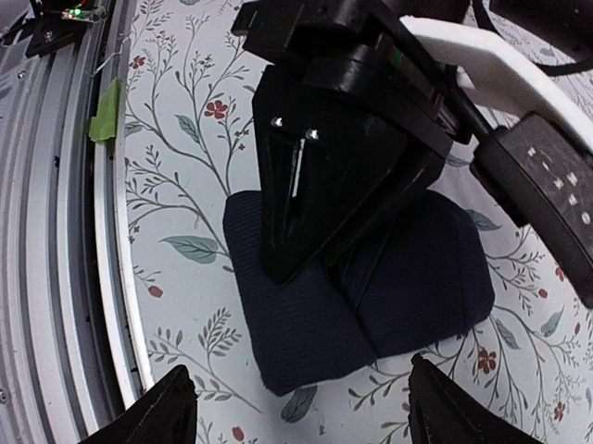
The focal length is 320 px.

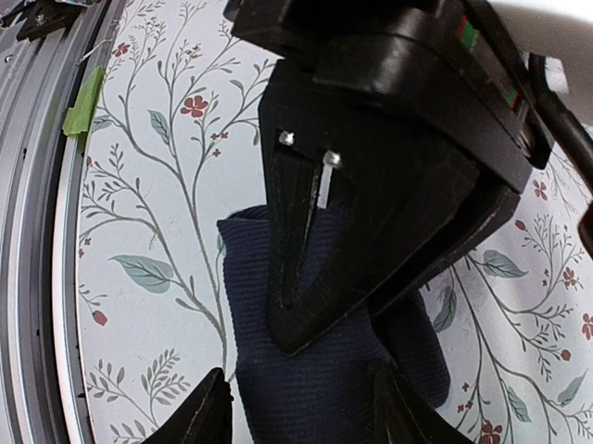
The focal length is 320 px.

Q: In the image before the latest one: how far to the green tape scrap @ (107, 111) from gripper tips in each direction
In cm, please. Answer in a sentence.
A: Seen from the gripper's frame, the fingertips reach the green tape scrap @ (107, 111) by moving 15.1 centimetres left, 7.6 centimetres up and 16.2 centimetres forward.
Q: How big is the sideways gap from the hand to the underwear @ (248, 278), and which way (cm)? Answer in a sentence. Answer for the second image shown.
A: The lateral move that lines the hand up with the underwear @ (248, 278) is 1.9 centimetres left.
